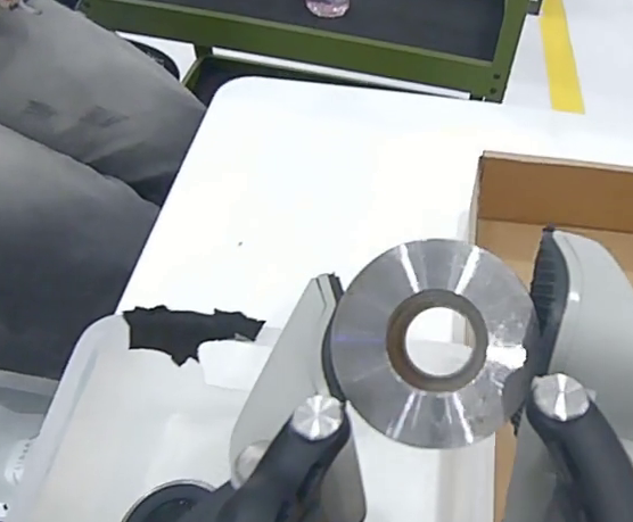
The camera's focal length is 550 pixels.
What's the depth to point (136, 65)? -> Roughly 656 mm.
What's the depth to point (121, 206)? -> Roughly 573 mm.
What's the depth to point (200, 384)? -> Roughly 339 mm.
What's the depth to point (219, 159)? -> Roughly 501 mm.
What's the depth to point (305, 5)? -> Roughly 981 mm.
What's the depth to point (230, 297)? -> Roughly 418 mm.
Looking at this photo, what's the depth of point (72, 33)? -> It's roughly 647 mm from the lens.
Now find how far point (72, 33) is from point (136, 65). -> About 67 mm.
